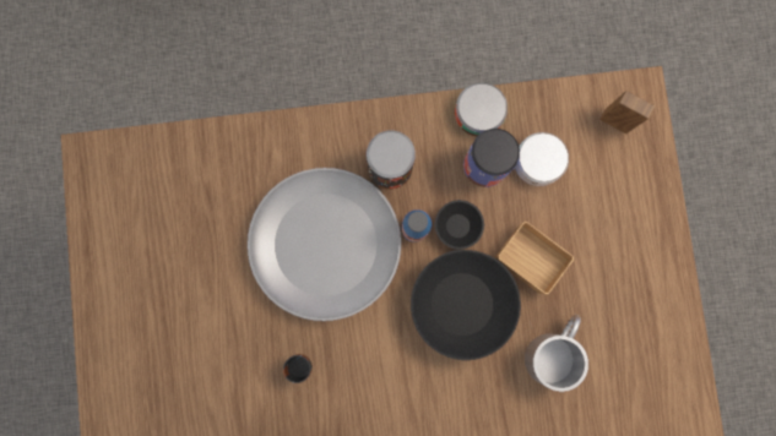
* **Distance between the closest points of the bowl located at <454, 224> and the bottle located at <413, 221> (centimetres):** 0.8
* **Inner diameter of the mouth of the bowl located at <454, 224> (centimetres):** 7.4
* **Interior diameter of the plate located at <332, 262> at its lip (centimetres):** 24.2
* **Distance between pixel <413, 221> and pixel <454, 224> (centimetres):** 12.2
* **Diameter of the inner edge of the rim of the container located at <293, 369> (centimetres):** 4.0
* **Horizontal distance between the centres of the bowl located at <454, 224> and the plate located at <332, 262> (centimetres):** 22.2
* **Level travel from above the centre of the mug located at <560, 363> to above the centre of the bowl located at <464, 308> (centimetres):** 16.8
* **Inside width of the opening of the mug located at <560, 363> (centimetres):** 7.4
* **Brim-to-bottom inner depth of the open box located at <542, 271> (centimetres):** 3.6
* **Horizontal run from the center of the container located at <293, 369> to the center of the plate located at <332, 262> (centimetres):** 20.3
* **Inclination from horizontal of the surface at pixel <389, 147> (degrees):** 0
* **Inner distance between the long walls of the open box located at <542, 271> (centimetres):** 7.3
